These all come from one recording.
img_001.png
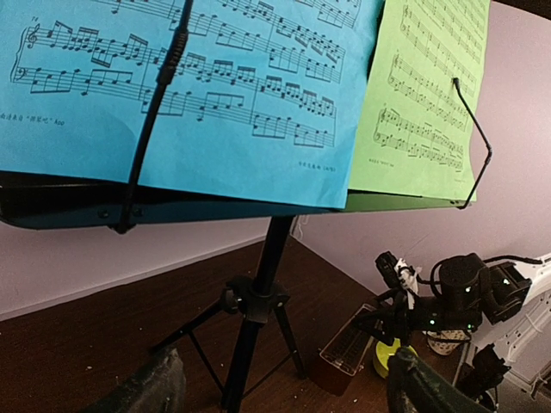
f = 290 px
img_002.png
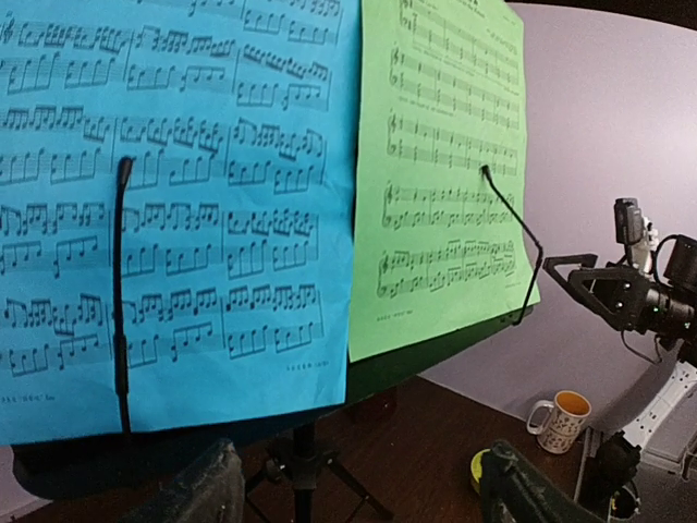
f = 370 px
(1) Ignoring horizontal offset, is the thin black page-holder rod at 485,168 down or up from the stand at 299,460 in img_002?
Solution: up
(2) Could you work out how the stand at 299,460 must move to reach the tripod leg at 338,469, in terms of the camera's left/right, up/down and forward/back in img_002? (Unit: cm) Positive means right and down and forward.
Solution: 3.2, 4.0, 5.3
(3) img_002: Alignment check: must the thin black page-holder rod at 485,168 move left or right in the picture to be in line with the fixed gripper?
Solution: left
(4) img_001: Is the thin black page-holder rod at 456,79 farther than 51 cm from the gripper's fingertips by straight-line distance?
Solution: no
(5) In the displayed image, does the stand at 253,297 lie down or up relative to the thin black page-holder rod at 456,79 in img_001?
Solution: down
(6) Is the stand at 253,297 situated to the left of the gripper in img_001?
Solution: yes
